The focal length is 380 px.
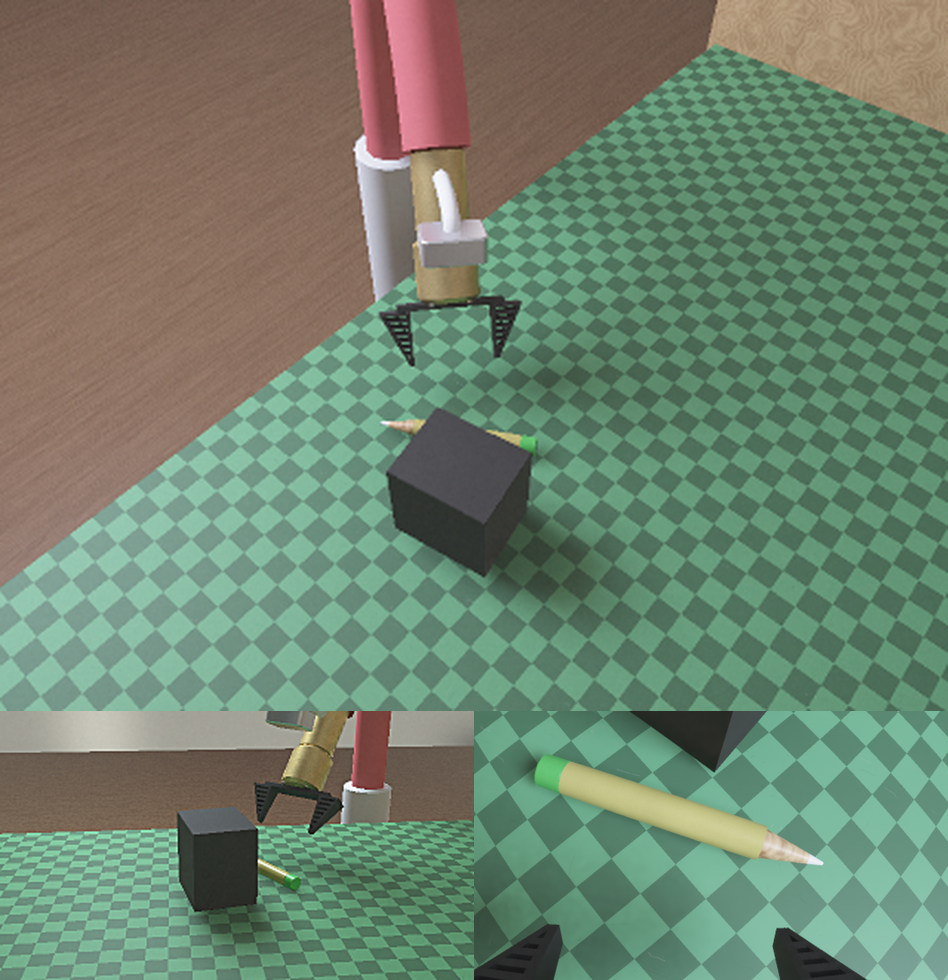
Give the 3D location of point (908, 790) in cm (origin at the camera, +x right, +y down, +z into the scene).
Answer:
(12.0, -3.0, 20.5)

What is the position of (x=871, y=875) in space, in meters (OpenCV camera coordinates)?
(0.086, 0.017, 0.190)

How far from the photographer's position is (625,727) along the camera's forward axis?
0.631 ft

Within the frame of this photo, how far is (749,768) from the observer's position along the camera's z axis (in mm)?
195

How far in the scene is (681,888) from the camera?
0.177 m

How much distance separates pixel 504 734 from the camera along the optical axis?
183 millimetres

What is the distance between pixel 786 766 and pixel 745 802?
0.103ft

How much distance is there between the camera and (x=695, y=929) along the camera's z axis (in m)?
0.173

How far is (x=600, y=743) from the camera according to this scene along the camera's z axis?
0.618 ft

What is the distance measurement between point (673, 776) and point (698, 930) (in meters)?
0.077

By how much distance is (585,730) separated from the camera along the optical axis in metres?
0.189

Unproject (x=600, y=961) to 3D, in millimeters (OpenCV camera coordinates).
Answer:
(-50, 54, 164)

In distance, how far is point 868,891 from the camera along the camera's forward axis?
0.188 m

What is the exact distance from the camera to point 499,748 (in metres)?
0.181
